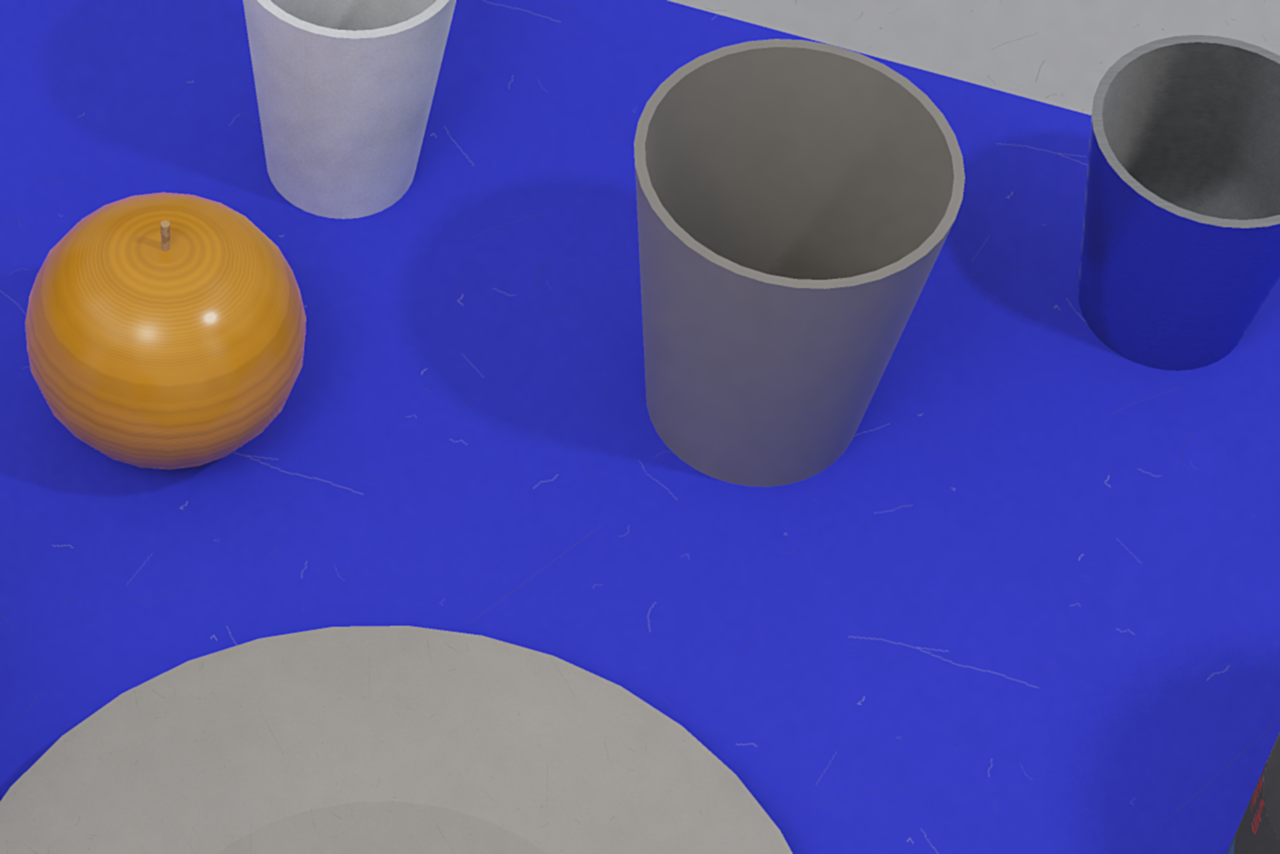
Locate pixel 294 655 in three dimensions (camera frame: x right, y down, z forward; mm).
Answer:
(-95, 63, 992)

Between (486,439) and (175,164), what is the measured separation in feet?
0.460

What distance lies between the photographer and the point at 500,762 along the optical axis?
983 mm

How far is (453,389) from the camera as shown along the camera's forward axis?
107.1 centimetres

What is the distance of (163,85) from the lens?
113.4 cm

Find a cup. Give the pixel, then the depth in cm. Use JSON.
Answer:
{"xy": [787, 205], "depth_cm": 106.2}

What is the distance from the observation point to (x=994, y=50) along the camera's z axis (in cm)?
210.9

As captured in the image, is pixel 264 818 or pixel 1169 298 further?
pixel 1169 298

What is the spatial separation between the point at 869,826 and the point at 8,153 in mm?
343

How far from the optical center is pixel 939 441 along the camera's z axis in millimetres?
1077

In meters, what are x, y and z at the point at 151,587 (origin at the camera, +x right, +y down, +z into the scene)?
(-0.138, 0.045, 1.018)

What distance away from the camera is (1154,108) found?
1.091m

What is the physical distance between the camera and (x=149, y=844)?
37.69 inches

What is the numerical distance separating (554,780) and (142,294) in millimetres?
174

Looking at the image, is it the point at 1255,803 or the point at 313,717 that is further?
the point at 313,717

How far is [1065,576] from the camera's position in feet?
3.448

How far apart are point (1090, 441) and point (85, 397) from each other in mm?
300

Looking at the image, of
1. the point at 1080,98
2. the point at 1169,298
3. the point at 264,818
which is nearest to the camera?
the point at 264,818
